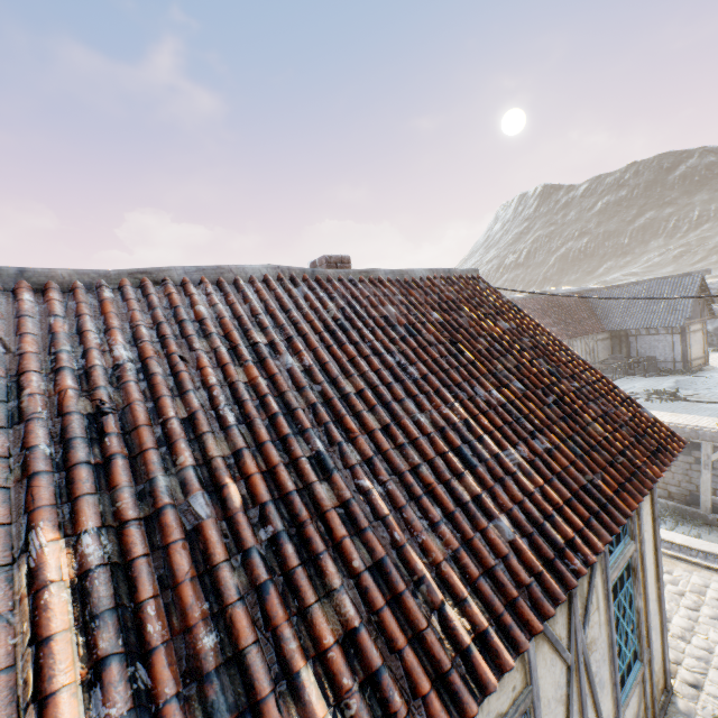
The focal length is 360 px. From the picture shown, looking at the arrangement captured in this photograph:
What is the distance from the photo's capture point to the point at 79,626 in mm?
1715

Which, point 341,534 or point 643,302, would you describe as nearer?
point 341,534

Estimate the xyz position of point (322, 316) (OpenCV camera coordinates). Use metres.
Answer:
(-0.43, -0.49, 4.20)

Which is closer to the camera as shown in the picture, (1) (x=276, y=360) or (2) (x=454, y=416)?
(1) (x=276, y=360)

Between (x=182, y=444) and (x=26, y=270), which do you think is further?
(x=26, y=270)

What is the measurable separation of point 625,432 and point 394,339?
3.31 meters

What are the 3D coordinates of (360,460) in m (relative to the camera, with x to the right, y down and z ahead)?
(0.01, 0.84, 2.96)

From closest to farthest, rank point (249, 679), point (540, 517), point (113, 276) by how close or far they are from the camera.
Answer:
point (249, 679) → point (540, 517) → point (113, 276)

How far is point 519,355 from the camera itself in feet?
17.4

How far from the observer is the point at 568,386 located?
5.04 meters

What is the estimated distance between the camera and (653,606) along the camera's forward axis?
4344 millimetres

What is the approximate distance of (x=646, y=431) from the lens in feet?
16.0

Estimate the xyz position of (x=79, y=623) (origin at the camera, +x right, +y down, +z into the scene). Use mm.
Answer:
(-1344, 1268, 1724)

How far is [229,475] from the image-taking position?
97.4 inches

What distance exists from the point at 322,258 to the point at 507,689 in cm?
517

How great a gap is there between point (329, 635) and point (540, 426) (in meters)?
3.17

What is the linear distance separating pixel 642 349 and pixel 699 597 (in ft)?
75.1

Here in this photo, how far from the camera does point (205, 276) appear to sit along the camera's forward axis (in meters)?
4.00

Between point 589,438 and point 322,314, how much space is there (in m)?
3.55

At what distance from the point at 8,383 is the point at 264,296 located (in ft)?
7.49

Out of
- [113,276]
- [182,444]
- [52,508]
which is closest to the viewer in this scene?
[52,508]

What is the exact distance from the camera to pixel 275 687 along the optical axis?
5.84 ft

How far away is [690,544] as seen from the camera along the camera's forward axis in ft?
23.2
